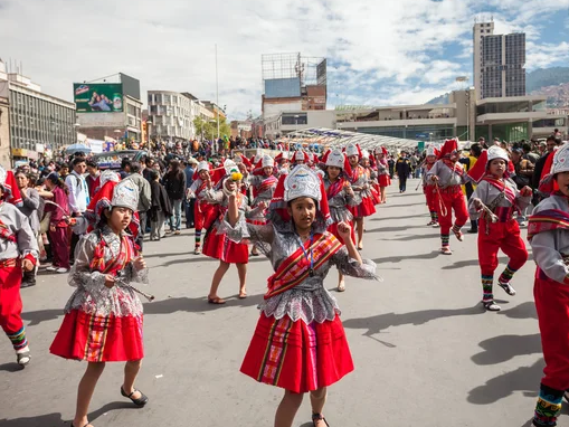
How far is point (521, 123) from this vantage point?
79.1 metres

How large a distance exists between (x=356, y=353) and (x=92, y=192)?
776 cm

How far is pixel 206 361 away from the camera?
4.87m

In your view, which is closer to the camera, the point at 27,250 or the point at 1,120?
the point at 27,250

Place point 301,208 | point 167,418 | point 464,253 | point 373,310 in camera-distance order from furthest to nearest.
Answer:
point 464,253, point 373,310, point 167,418, point 301,208

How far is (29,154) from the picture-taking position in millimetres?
67914

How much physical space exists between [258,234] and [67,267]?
719 centimetres

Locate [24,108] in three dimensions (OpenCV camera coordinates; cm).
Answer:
(-4151, -1666, 8036)

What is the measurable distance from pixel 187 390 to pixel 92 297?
1.21m

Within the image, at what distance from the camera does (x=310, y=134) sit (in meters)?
41.5

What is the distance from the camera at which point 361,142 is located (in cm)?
4096

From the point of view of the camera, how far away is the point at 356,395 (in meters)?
4.07

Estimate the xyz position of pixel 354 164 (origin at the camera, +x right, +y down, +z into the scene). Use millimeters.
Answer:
(1399, -965, 9860)

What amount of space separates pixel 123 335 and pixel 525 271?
6663 mm

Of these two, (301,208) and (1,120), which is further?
(1,120)

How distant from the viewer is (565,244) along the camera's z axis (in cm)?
355

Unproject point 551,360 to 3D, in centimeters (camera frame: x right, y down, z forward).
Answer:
(183, 101, 337)

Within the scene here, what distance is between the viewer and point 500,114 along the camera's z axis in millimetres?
77425

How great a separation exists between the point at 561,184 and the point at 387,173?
14920 mm

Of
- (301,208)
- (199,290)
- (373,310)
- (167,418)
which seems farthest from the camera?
(199,290)

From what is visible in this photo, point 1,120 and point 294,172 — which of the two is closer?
point 294,172

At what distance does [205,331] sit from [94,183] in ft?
20.8

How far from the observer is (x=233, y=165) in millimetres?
8783
